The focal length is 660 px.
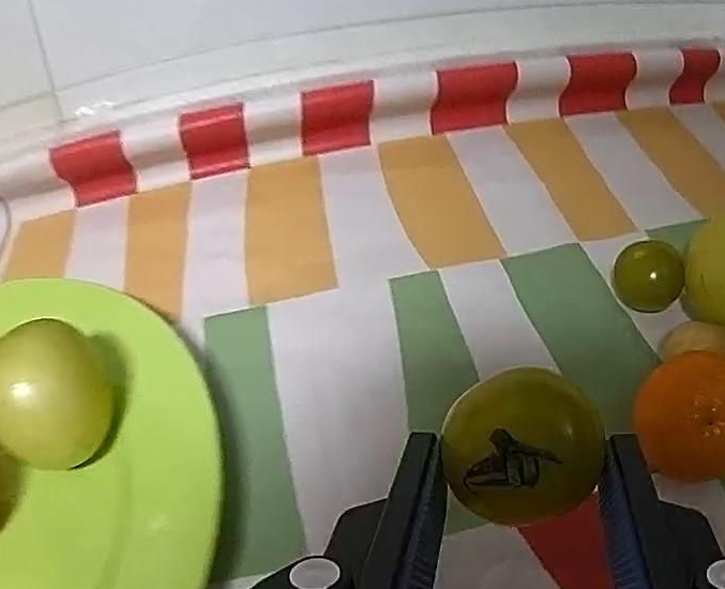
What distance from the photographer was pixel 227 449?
0.219 metres

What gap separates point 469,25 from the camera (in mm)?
336

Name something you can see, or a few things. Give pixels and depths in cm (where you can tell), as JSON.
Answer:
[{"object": "lime-green plate", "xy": [27, 587], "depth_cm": 18.1}, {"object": "dark sticker", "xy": [519, 455], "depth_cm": 10.3}, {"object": "small yellowish fruit", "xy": [698, 341]}, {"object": "pale green apple-like fruit", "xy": [45, 394], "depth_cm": 19.3}, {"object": "small dark green fruit", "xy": [648, 274], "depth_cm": 23.0}, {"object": "striped cloth", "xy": [316, 244], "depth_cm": 29.5}]

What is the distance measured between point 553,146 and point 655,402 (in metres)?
0.194

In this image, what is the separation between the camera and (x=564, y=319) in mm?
243

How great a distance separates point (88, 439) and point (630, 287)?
20.3 cm

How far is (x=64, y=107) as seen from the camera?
0.330 meters

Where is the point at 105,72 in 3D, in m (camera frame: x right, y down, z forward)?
(-0.143, -0.115, 0.322)

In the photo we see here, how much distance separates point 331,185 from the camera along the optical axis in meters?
0.327

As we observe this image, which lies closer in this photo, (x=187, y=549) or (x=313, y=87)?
(x=187, y=549)

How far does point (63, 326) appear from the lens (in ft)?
0.679

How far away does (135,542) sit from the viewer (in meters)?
0.184

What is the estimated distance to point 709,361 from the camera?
0.580 feet

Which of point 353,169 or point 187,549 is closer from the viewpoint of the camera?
point 187,549

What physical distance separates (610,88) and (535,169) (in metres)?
0.084

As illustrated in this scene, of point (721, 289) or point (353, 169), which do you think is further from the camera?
point (353, 169)

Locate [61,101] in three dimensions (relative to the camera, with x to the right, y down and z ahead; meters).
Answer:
(-0.171, -0.102, 0.327)

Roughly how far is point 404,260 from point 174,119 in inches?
5.67
